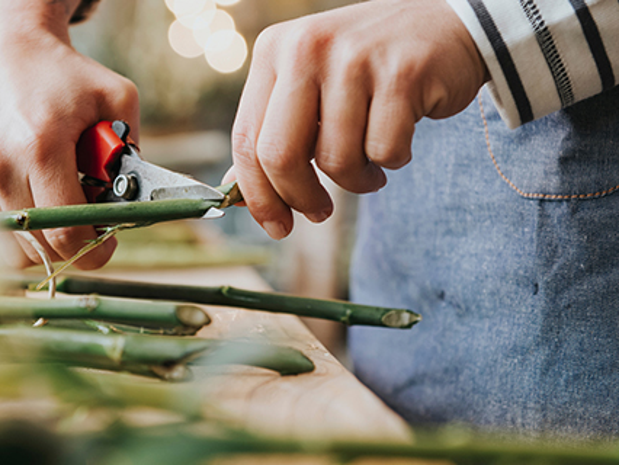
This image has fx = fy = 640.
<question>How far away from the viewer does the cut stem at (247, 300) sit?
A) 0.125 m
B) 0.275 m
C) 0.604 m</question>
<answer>B</answer>
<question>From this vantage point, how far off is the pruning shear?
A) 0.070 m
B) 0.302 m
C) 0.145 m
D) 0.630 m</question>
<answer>B</answer>
